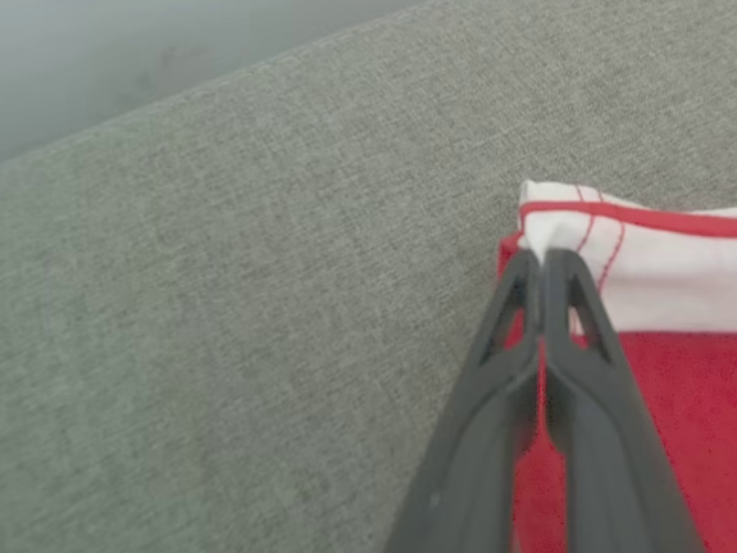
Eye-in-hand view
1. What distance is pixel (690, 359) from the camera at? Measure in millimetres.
I'd say 130 millimetres.
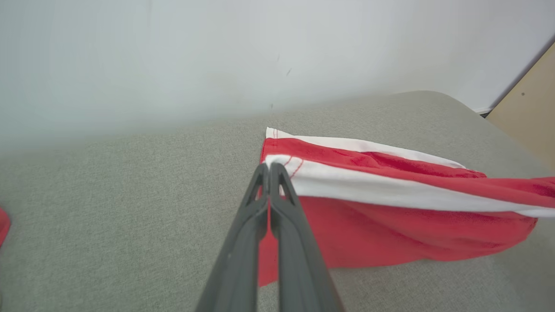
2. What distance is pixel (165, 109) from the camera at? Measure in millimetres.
I'd say 452 millimetres.
